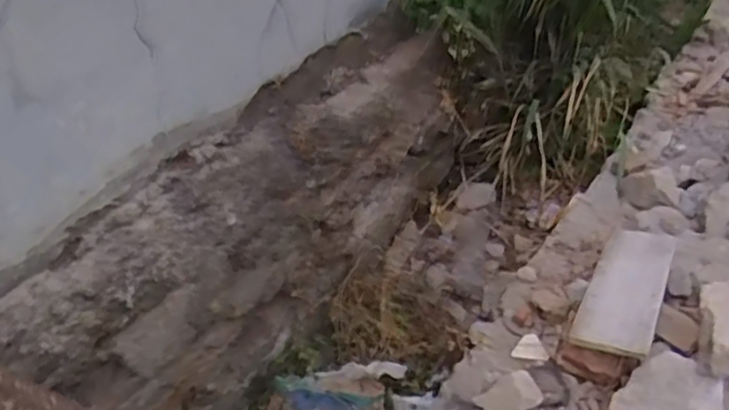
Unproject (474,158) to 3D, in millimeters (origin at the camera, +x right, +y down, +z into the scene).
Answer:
(445, -188, 2837)

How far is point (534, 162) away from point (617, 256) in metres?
0.989

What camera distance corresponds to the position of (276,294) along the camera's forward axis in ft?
6.897

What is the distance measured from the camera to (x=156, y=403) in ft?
5.720

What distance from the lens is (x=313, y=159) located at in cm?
205.1

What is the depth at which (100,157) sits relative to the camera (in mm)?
1548

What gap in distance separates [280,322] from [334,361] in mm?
229

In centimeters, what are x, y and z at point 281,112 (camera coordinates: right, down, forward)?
(-23.6, -26.1, 198.5)

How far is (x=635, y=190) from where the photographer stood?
2188 millimetres

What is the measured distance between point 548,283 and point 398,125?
0.773 m

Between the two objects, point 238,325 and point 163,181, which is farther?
point 238,325

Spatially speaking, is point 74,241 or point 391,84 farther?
point 391,84

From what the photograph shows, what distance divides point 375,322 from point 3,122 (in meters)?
1.327

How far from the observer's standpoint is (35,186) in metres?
1.399

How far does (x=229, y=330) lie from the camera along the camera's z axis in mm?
1945

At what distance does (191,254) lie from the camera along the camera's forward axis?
1724 mm

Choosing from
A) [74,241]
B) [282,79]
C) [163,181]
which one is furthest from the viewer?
[282,79]

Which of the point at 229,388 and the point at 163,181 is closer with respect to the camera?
the point at 163,181

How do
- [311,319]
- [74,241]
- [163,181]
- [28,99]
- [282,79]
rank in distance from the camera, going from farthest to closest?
[311,319] > [282,79] > [163,181] > [74,241] > [28,99]

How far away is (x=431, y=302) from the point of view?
8.008ft

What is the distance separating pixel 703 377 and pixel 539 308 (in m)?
0.478

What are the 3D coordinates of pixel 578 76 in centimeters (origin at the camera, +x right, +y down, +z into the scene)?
(80.7, -48.4, 263.9)

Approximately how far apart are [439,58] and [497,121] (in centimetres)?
54.6
